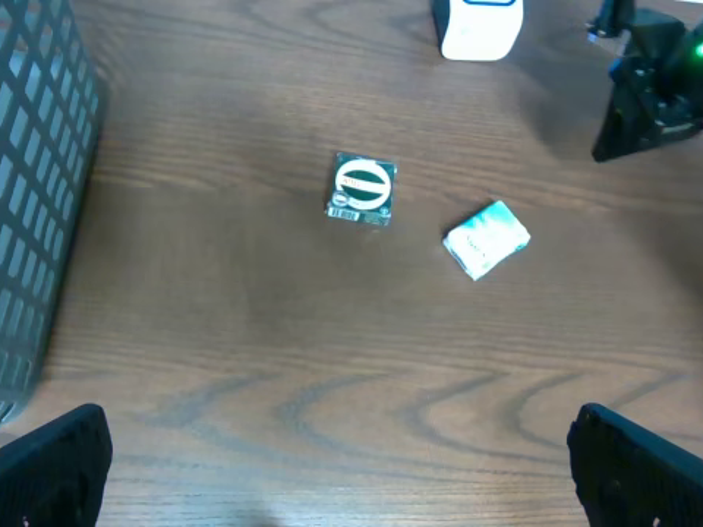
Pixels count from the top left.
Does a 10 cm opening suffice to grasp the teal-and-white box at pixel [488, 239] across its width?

yes

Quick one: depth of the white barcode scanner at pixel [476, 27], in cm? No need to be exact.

About 54 cm from the camera.

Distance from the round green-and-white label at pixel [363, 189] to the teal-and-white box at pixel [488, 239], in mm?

About 134 mm apart.

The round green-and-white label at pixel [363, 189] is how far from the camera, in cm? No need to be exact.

48 cm from the camera.

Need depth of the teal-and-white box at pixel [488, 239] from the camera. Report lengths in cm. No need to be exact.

47 cm from the camera.

